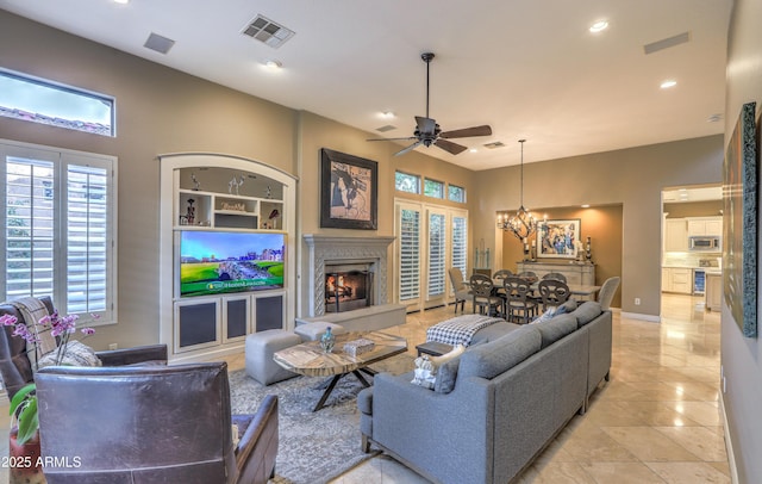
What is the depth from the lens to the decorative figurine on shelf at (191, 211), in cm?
454.7
